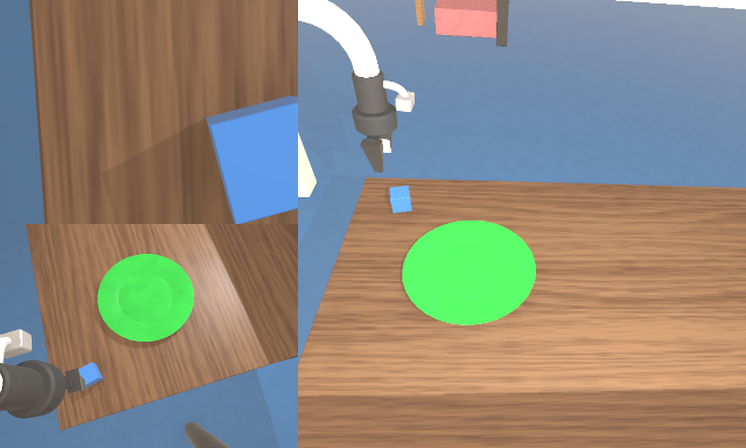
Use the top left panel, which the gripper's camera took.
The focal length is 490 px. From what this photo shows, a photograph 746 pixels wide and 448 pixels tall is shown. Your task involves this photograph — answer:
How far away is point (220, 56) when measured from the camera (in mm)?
227

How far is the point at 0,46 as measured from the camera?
0.932 meters

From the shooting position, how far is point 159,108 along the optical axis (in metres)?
0.231

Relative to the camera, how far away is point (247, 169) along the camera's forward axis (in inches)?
7.41

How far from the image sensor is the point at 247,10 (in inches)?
8.85
